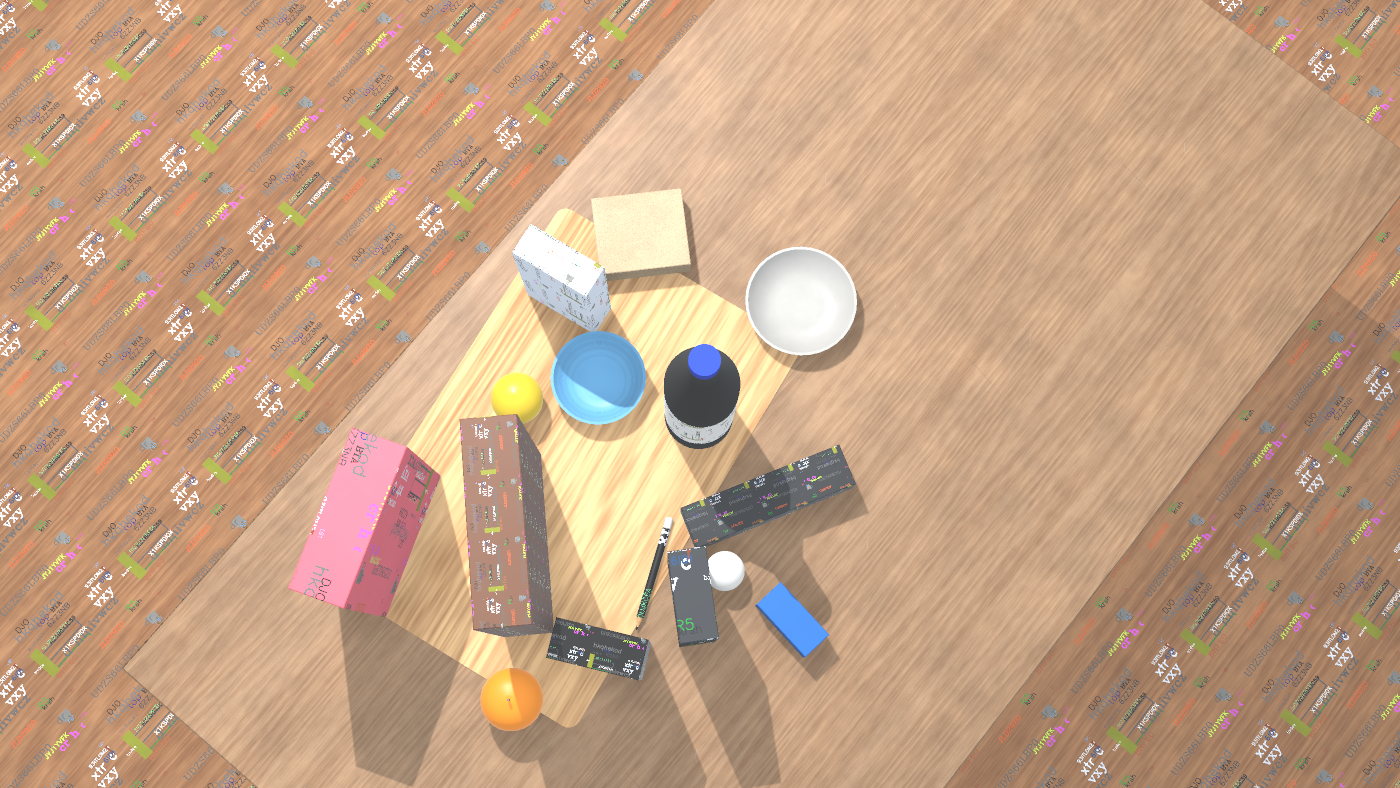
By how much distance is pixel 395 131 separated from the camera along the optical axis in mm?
2505

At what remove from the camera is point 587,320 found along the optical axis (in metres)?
1.646

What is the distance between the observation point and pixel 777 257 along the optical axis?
1699 millimetres

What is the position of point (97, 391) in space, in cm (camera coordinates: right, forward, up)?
(-95.7, 241.8, 0.4)

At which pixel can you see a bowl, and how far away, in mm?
[801, 301], 1707 mm

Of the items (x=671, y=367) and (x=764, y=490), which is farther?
(x=764, y=490)

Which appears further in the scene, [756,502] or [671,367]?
[756,502]

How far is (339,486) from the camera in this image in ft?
4.747

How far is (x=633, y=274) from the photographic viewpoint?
1.697 metres

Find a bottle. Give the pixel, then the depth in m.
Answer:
(700,396), 1.459 m

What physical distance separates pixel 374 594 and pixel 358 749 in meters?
0.192

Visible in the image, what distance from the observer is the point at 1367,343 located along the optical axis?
2.470 m

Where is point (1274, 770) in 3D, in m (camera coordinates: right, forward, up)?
(0.885, 2.344, -0.580)

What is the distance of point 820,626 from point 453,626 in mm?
394

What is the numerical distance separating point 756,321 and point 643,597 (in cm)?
32.8

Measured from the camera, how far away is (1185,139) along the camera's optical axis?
5.760ft

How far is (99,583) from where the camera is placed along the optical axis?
2363 millimetres

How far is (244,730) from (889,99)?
1.000 meters

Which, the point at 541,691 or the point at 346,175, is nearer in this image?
the point at 541,691
